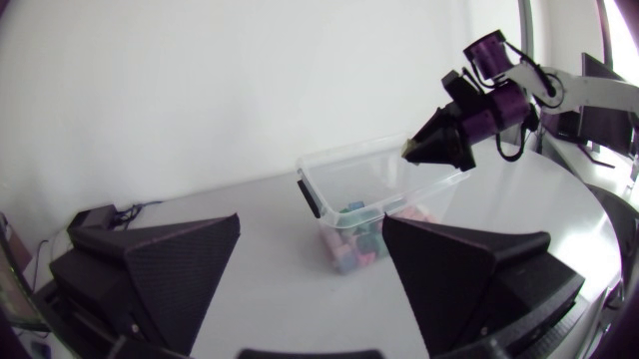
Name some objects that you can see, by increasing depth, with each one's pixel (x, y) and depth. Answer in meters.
1. colored block: [367, 243], 0.344 m
2. colored block: [363, 260], 0.372 m
3. clear plastic storage box: [349, 189], 0.474 m

